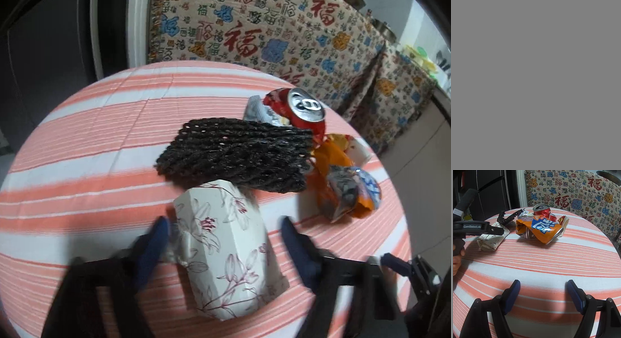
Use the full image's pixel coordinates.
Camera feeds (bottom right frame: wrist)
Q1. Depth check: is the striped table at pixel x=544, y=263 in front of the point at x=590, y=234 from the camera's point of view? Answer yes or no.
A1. yes

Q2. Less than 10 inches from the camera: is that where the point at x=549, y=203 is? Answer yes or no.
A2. no

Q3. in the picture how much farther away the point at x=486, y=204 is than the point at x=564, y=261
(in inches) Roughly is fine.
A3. roughly 22 inches

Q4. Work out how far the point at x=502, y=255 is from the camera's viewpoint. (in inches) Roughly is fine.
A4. roughly 6 inches

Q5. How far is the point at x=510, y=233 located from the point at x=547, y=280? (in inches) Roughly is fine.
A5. roughly 6 inches

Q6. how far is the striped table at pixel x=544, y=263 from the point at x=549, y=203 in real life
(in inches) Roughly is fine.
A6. roughly 26 inches

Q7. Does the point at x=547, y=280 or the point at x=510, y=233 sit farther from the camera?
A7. the point at x=510, y=233

